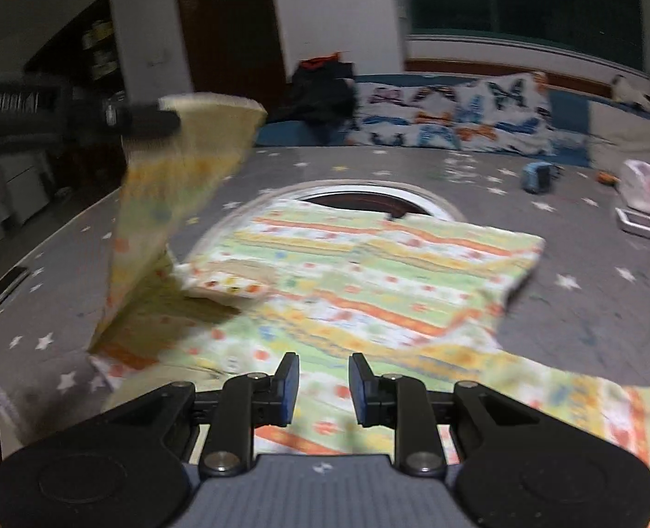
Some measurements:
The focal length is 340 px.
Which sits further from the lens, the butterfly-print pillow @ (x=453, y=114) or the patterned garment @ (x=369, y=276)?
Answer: the butterfly-print pillow
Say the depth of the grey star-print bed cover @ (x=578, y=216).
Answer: ~14.3 inches
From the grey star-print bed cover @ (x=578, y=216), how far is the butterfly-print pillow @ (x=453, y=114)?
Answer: ~62.8 inches
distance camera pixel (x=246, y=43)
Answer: ~85.2 inches
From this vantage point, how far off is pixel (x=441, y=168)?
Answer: ~20.7 inches
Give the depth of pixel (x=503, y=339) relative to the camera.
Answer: ~9.0 inches
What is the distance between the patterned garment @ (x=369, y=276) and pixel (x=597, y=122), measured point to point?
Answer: ~80.9 inches
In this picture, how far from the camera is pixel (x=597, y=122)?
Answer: ~54.6 inches
